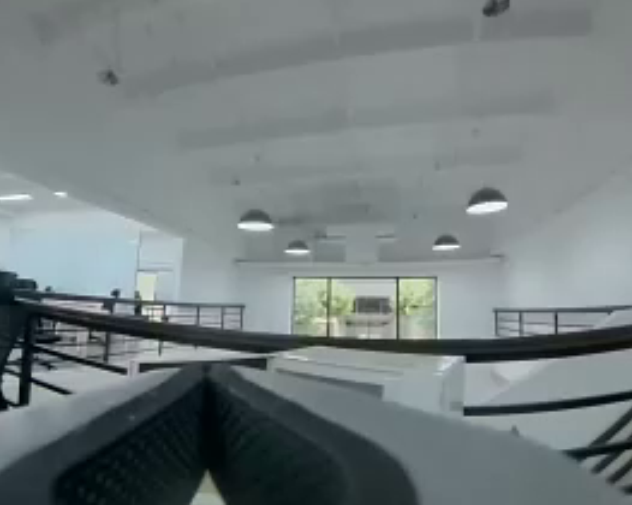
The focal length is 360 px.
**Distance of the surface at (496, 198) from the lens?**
Somewhere near 4518 mm.

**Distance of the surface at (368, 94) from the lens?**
Somewhere near 4438 mm.

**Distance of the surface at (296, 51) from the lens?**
Somewhere near 3511 mm.

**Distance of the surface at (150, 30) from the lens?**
Somewhere near 2889 mm.

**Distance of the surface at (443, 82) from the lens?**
Somewhere near 4215 mm.

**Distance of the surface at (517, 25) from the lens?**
Somewhere near 3236 mm.

